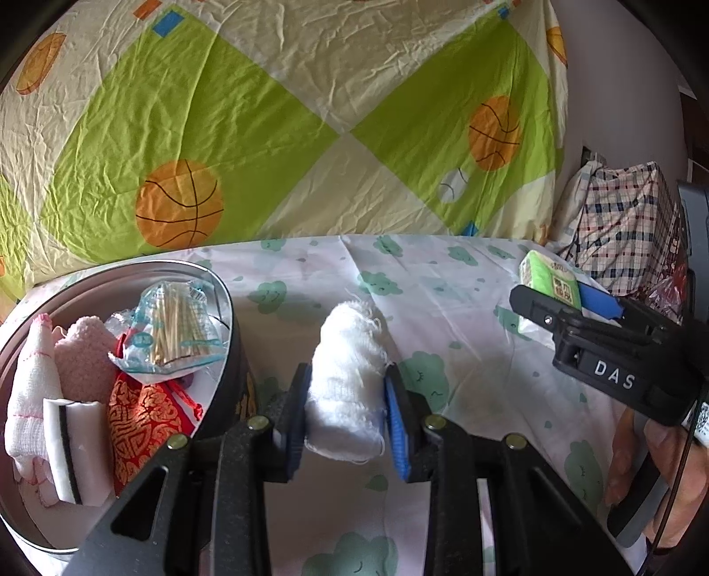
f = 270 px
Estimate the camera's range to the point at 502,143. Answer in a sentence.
It's roughly 391 mm from the lens.
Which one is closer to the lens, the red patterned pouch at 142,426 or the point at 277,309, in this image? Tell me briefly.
the red patterned pouch at 142,426
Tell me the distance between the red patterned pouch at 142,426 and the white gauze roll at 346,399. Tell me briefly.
Roughly 112 mm.
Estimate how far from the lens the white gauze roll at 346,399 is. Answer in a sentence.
It's about 92 mm away.
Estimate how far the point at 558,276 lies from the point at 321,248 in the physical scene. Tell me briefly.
Just about 314 mm.
